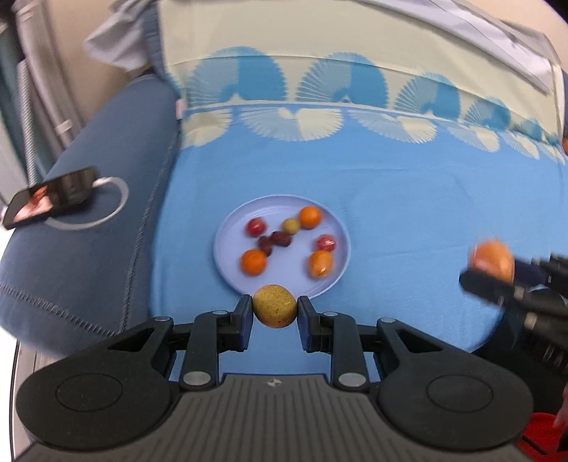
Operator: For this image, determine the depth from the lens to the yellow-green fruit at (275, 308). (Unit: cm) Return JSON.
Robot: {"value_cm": 13.9}
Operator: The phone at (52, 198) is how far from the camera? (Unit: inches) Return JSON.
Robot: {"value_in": 9.8}
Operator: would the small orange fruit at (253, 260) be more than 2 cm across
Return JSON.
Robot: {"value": true}
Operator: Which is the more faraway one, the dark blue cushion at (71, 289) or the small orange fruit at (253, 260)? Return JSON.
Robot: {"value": "small orange fruit"}
